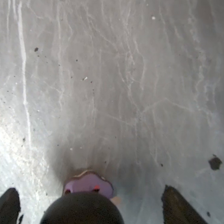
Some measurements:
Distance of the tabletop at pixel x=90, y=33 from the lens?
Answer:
About 116 mm.
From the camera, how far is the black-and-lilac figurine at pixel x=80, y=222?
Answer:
About 81 mm.
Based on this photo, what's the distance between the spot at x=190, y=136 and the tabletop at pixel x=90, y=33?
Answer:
About 82 mm.
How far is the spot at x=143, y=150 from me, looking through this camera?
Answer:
About 127 mm.
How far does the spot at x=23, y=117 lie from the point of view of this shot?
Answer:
About 121 mm.
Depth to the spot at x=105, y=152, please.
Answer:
About 126 mm.
